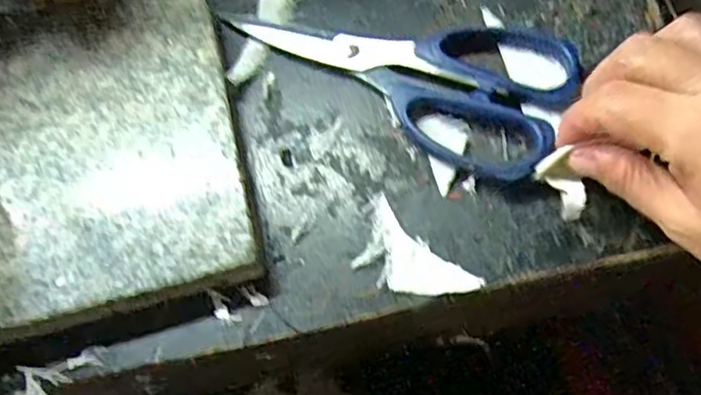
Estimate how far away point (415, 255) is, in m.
0.27
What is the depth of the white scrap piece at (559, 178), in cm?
27.0
